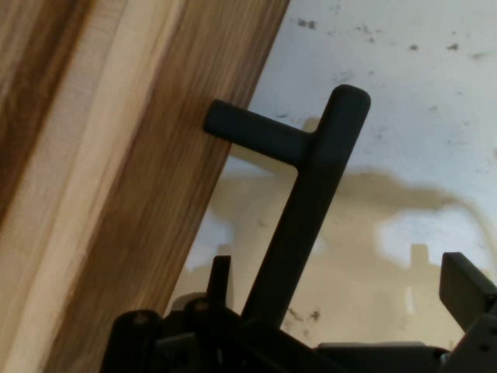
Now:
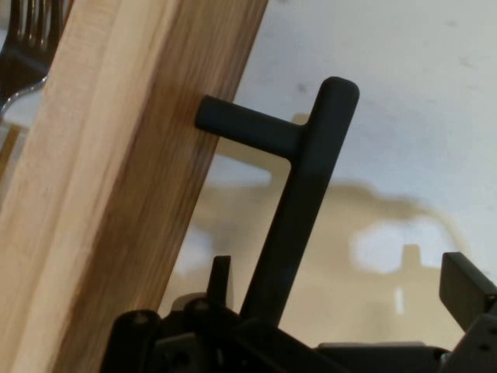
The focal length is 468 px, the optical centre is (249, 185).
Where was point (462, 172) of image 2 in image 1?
out of view
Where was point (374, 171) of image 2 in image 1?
out of view
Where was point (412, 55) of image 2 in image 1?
out of view
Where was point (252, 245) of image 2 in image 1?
[438, 325]
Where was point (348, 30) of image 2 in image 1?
out of view
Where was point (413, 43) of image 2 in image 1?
out of view
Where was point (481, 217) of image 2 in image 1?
out of view
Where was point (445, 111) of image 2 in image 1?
out of view
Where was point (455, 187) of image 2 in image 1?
out of view
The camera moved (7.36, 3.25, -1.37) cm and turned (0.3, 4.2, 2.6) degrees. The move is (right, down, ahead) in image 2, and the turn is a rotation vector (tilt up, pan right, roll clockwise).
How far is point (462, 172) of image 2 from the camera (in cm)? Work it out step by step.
Same point in image 1: out of view, so can't triangulate
Estimated depth ≈ 23.2 cm
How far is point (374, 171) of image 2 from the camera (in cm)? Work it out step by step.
Same point in image 1: out of view, so can't triangulate
Estimated depth ≈ 23.7 cm
